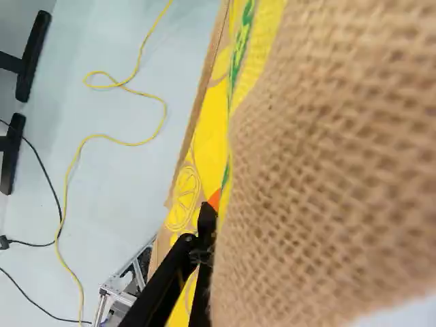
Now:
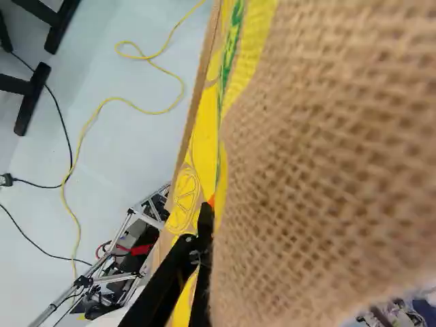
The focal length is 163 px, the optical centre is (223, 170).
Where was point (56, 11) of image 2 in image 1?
[20, 57]
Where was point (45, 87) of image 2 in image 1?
[23, 139]
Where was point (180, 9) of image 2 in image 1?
[147, 22]
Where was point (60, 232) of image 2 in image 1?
[62, 293]
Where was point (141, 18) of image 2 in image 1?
[107, 42]
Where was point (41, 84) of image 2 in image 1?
[18, 137]
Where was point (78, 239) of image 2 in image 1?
[81, 299]
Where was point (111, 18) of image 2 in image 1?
[76, 51]
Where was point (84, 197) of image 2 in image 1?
[80, 251]
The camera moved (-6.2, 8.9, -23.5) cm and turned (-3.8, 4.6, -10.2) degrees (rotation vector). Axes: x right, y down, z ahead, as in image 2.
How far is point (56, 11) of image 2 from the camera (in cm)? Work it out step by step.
Same point in image 1: (20, 57)
Lens distortion: too large to triangulate
Estimated depth ≈ 103.1 cm
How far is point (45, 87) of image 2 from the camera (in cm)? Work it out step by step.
Same point in image 1: (23, 139)
Lens distortion: too large to triangulate
Estimated depth ≈ 119.0 cm
